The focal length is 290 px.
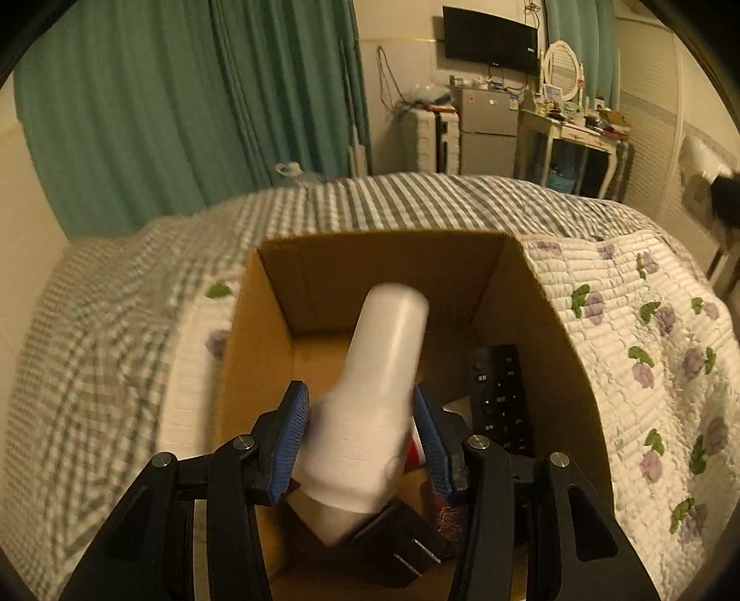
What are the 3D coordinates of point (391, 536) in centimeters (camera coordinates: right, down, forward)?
(1.7, 11.4, 11.4)

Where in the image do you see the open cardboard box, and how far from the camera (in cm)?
(393,264), 20.5 cm

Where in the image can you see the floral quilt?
[648, 370]

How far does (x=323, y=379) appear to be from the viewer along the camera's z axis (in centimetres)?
23.7

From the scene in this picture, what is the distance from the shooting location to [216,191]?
134.7 centimetres

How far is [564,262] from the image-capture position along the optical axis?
27.0cm

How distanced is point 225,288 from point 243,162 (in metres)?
1.930

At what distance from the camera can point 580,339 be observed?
250 mm

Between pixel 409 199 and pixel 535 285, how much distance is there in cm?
25.4

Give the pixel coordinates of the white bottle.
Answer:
[370, 398]

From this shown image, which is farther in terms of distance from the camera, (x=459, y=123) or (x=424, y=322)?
(x=459, y=123)

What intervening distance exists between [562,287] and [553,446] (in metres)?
0.206

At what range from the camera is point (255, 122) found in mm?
1590

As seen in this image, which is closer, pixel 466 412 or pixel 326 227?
pixel 466 412

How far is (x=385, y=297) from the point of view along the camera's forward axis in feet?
0.422

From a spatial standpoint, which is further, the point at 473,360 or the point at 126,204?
the point at 126,204

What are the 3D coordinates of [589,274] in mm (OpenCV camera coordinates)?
(295, -53, 270)

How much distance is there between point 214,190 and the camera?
132.9 centimetres

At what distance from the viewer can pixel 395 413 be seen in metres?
0.100

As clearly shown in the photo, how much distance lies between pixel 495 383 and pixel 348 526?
131 mm
